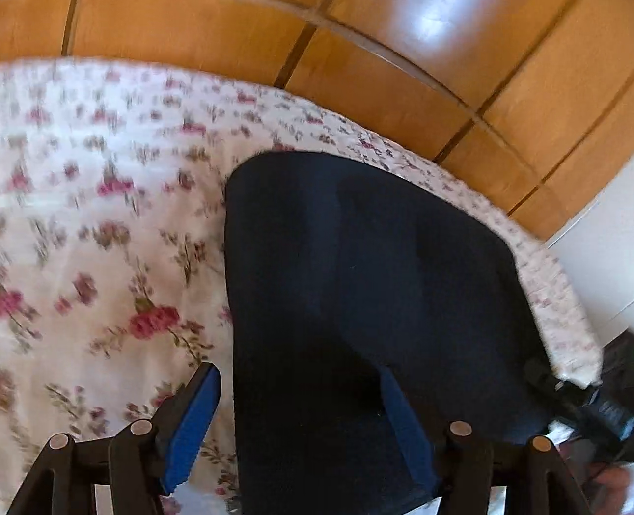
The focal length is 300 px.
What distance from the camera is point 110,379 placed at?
114 millimetres

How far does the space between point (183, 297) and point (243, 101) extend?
0.301 m

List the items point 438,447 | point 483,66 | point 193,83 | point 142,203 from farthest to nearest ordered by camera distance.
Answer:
point 483,66
point 193,83
point 142,203
point 438,447

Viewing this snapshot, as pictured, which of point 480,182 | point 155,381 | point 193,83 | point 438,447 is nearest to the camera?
point 438,447

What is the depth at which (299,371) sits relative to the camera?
129mm

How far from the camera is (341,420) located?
12.0 cm

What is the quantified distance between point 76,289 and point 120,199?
0.264 feet

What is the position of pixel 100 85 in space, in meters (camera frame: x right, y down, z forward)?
(-0.258, -0.221, 0.256)

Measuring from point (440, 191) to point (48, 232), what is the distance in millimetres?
534

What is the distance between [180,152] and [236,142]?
0.064 metres

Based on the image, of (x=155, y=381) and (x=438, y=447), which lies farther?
(x=155, y=381)

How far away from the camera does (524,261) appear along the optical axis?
59.4 cm

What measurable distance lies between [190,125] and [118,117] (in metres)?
0.080

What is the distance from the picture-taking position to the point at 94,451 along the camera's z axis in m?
0.053

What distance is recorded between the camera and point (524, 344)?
210 millimetres

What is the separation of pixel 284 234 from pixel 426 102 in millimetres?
504

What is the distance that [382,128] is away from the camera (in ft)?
1.795

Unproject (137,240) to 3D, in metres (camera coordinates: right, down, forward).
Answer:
(-0.116, -0.013, 0.172)

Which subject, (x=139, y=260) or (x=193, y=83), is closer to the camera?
(x=139, y=260)

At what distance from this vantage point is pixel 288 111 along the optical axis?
1.282 ft

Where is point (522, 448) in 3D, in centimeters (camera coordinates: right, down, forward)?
(6.5, 5.6, 6.2)

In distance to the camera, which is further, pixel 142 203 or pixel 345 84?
pixel 345 84

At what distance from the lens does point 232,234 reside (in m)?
0.173
